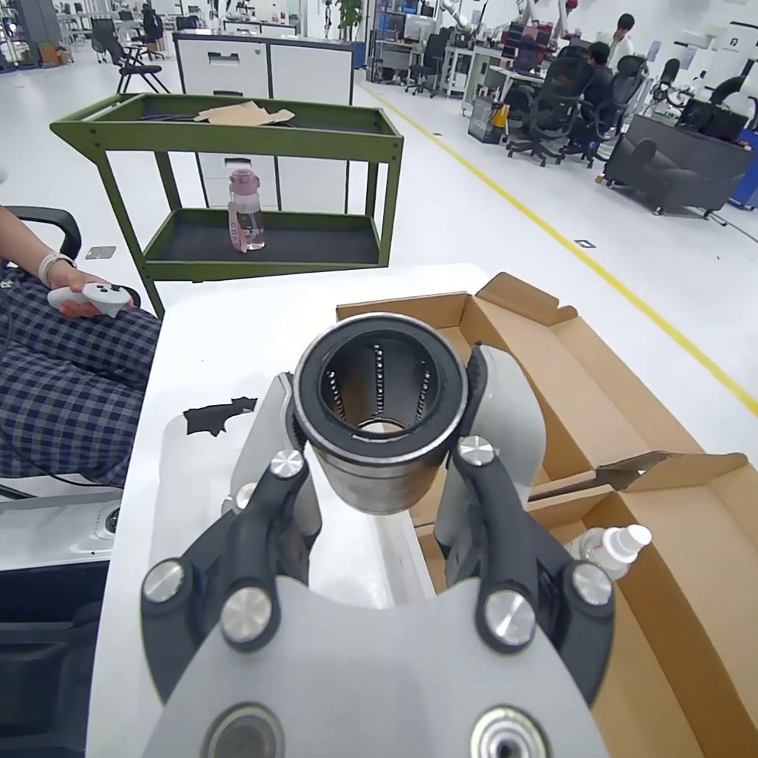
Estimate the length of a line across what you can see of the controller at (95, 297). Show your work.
Physical size ≈ 12.5 cm
Endpoints: (50, 291), (128, 302)
Apparent size = √((128 - 50)² + (302 - 291)²) = 79 px
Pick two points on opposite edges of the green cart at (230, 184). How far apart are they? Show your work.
Physical size ≈ 66.4 cm
Endpoints: (113, 210), (402, 147)
Apparent size = √((402 - 113)² + (210 - 147)²) = 296 px
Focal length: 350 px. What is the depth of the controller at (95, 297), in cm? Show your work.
Depth = focal length × physical size / apparent size = 350 × 12.5 / 79 = 55.4 cm
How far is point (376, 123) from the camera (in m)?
0.951
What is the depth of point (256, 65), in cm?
146.9
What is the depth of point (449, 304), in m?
0.551
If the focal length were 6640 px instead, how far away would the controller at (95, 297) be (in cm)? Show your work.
Depth = focal length × physical size / apparent size = 6640 × 12.5 / 79 = 1050.6 cm
